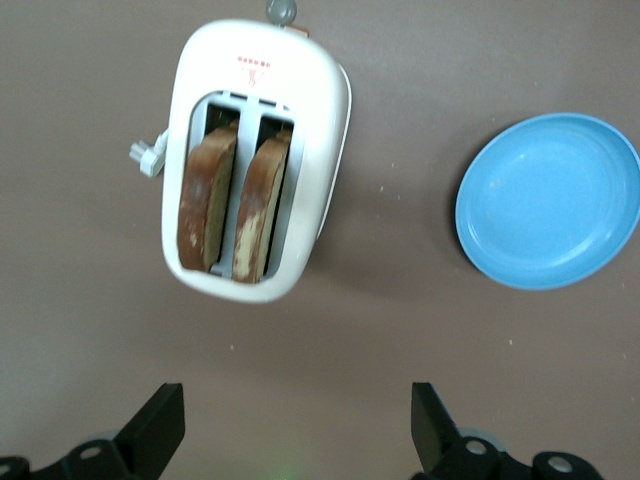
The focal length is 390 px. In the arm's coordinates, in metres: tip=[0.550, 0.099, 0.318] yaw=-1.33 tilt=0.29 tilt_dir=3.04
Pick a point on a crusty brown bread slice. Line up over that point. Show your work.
Crusty brown bread slice: at (210, 162)
Where the gripper would land: (340, 199)
Gap right in the image ≈ -0.076 m
Gap up in the image ≈ 0.077 m
Image right, in the arm's axes = (cos(yaw), sin(yaw)) = (cos(-1.33), sin(-1.33)) = (0.238, -0.971)
Image up, in the arm's axes = (-sin(yaw), cos(yaw)) = (0.971, 0.238)
Move = gap right × image right + gap up × image up = -0.076 × (0.238, -0.971) + 0.077 × (0.971, 0.238) = (0.057, 0.092) m
Target = tip + move = (0.550, 0.099) + (0.057, 0.092) = (0.607, 0.191) m
Length of the move = √(0.057² + 0.092²) = 0.108 m
Lined up before moving (within 0.02 m)? 0.108 ≥ 0.02, so no
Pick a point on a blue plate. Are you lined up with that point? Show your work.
Blue plate: at (547, 207)
Where the gripper would land: (340, 199)
Gap right in the image ≈ 0.237 m
Gap up in the image ≈ -0.007 m
Image right, in the arm's axes = (cos(yaw), sin(yaw)) = (cos(-1.33), sin(-1.33)) = (0.238, -0.971)
Image up, in the arm's axes = (-sin(yaw), cos(yaw)) = (0.971, 0.238)
Move = gap right × image right + gap up × image up = 0.237 × (0.238, -0.971) + (-0.007) × (0.971, 0.238) = (0.050, -0.232) m
Target = tip + move = (0.550, 0.099) + (0.050, -0.232) = (0.600, -0.133) m
Length of the move = √(0.050² + (-0.232)²) = 0.237 m
Lined up (within 0.02 m)? 0.237 ≥ 0.02, so no
